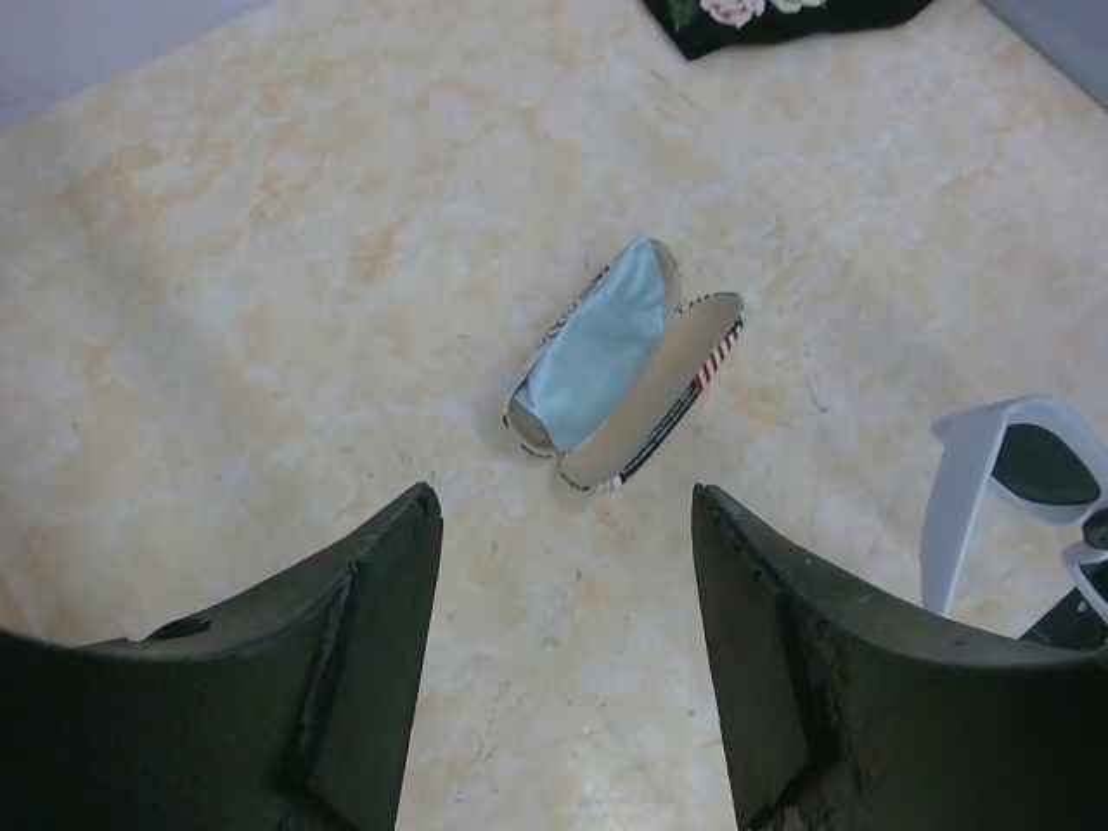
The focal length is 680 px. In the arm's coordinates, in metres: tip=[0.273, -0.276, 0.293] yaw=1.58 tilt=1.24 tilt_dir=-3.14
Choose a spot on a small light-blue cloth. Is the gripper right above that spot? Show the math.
Small light-blue cloth: at (610, 338)
Going straight down, the gripper lands at: (563, 614)
Gap right in the image: about 0.027 m
Gap up in the image: about 0.162 m
Image right, in the arm's axes = (cos(yaw), sin(yaw)) = (cos(1.58), sin(1.58)) = (-0.009, 1.000)
Image up, in the arm's axes = (-sin(yaw), cos(yaw)) = (-1.000, -0.009)
Move = gap right * image right + gap up * image up = 0.027 * (-0.009, 1.000) + 0.162 * (-1.000, -0.009) = (-0.162, 0.026) m
New position = tip + move = (0.273, -0.276) + (-0.162, 0.026) = (0.111, -0.250) m
Distance to move = sqrt((-0.162)^2 + 0.026^2) = 0.164 m
Lined up (within 0.02 m)? 0.164 >= 0.02, so no
